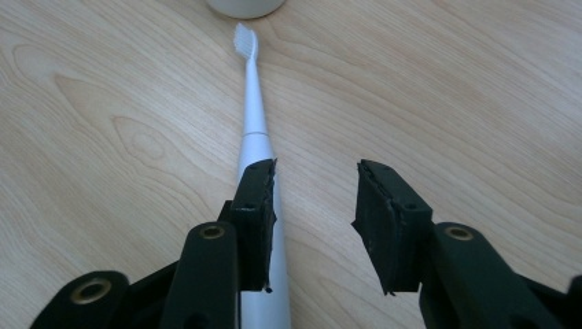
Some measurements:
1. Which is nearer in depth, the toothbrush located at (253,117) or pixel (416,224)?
pixel (416,224)
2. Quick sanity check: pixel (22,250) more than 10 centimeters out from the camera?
yes
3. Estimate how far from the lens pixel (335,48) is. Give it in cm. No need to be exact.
22 centimeters
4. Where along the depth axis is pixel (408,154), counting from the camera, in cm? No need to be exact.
19 centimeters
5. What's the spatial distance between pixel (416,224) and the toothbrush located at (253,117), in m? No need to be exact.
0.14 meters
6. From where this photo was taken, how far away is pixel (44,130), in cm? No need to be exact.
19 centimeters
